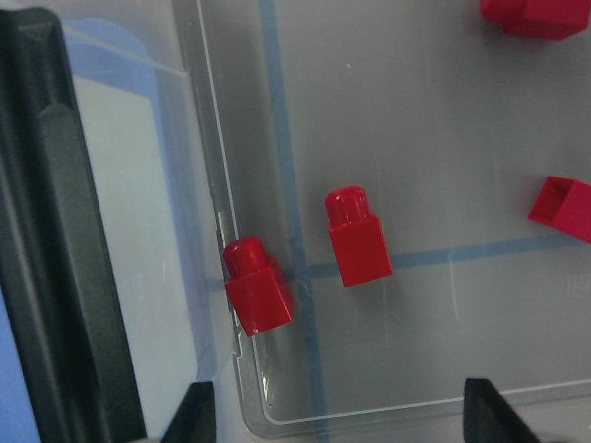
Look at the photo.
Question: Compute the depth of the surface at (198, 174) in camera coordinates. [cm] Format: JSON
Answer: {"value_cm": 31.0}

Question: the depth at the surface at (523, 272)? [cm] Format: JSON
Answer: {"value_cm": 31.6}

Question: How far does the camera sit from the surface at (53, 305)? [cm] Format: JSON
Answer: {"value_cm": 14.5}

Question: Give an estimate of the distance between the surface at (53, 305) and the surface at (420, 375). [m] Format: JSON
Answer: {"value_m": 0.260}

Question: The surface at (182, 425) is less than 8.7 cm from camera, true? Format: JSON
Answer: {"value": false}

